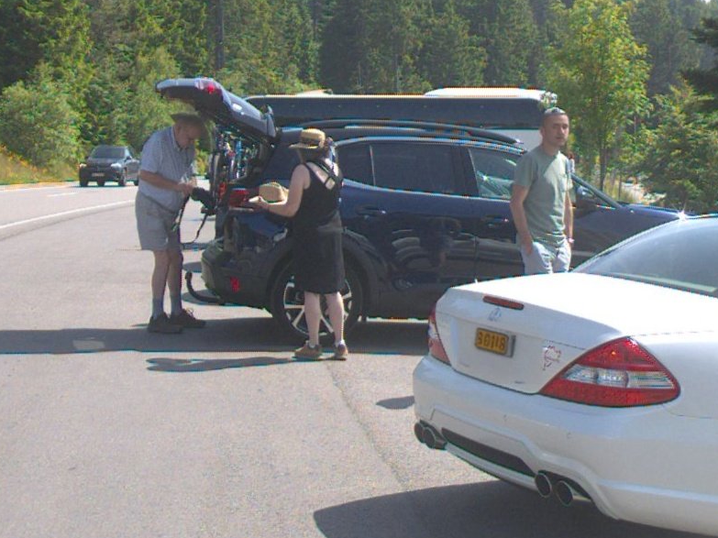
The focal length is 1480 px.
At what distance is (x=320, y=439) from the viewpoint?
7.84 meters

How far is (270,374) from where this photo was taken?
9851 mm

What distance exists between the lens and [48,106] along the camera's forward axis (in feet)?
238

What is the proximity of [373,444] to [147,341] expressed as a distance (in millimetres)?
4070

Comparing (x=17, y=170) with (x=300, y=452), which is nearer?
(x=300, y=452)

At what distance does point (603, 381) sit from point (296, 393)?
385 cm

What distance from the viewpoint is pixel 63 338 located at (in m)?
11.5

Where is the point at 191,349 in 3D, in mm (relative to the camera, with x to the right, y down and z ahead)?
(-1225, 561, 10946)

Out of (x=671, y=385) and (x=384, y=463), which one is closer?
(x=671, y=385)

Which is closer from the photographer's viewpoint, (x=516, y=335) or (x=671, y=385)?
(x=671, y=385)

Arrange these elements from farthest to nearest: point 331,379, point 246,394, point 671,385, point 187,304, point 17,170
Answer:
1. point 17,170
2. point 187,304
3. point 331,379
4. point 246,394
5. point 671,385

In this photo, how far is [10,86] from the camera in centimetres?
7980

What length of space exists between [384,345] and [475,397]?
5.62m

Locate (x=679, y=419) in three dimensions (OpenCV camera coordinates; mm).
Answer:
(1167, 521, 5415)

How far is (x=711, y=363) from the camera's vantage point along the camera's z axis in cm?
545

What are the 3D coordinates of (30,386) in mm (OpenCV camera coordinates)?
(-2082, 702, 9510)

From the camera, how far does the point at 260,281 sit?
36.8ft

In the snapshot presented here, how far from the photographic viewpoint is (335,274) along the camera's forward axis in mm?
10590

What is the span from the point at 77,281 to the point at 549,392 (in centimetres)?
1060

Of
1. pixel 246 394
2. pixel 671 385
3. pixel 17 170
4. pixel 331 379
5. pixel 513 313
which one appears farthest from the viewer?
pixel 17 170

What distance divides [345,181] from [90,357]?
7.07 feet

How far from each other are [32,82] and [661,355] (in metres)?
74.1

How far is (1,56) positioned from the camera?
78896mm
